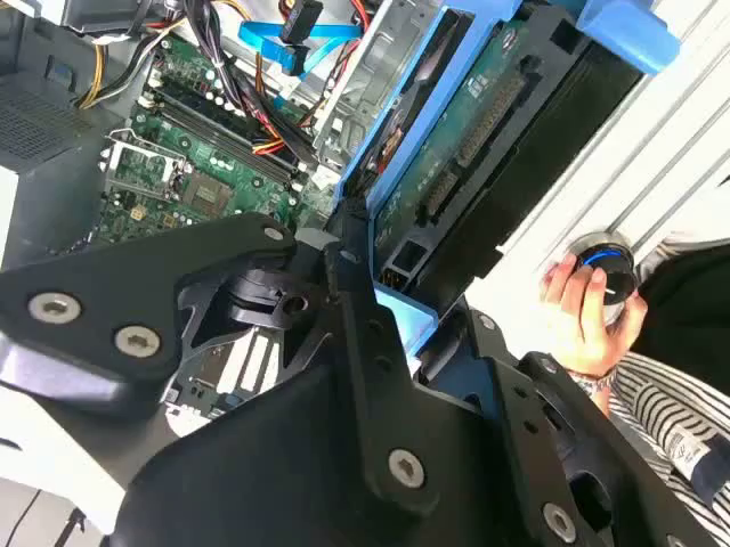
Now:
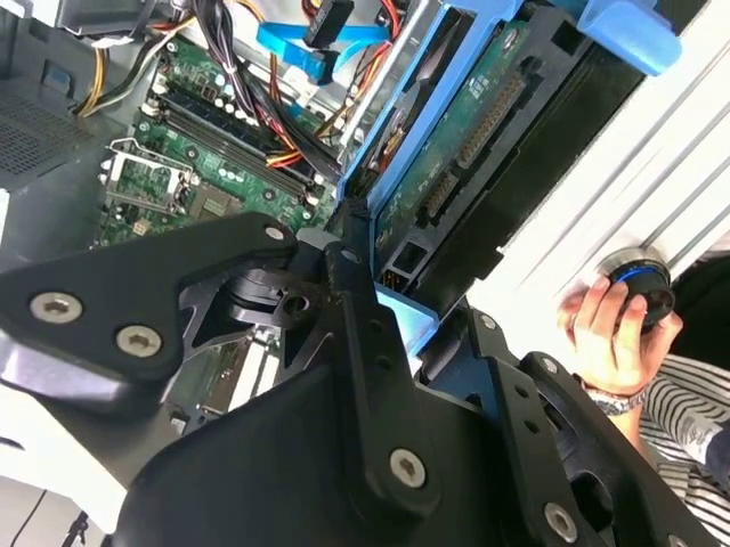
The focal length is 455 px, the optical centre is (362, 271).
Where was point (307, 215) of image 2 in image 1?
[293, 202]
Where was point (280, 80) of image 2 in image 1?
[264, 74]
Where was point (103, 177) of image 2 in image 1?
[102, 165]
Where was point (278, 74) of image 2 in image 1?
[263, 69]
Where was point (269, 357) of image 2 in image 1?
[259, 337]
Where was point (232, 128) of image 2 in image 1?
[221, 119]
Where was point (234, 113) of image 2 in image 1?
[223, 105]
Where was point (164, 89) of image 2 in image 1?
[159, 83]
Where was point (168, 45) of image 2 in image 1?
[162, 42]
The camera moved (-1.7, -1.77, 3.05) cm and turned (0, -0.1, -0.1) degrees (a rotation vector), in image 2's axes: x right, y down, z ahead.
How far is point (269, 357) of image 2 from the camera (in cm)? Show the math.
In image 1: (259, 337)
Lens distortion: small
Corrected for the turn = (259, 337) rotated by (0, 0.1, 0.1) degrees = (260, 337)
Disparity in y = 337 − 357 = -20 px
Pixels from centre = 337 − 271 = 66 px
Depth = (focal length × move down − pixels from centre × move ahead) ÷ disparity = (455 × (-1.77) − 66 × 3.05) ÷ (-20) = (-805.35 − 201.3) ÷ (-20) = -1006.65 ÷ (-20) = 50.3 cm
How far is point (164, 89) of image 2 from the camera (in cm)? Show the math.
In image 1: (159, 83)
Lens distortion: small
Corrected for the turn = (159, 83) rotated by (0, 0.1, 0.1) degrees = (160, 83)
Disparity in y = 83 − 89 = -6 px, too small to triangulate
Depth by eye ≈ 34.9 cm
